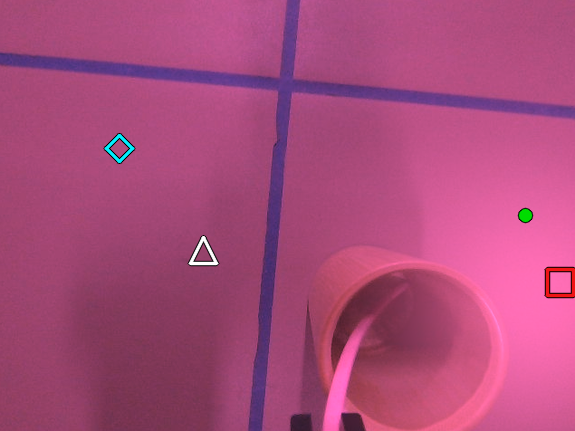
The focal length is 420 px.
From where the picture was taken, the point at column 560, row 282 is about 31.8 cm away.
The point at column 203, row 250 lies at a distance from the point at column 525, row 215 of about 24.5 cm.
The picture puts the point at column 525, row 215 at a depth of 31.8 cm.
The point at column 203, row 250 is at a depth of 30.9 cm.
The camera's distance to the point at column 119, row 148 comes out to 30.9 cm.
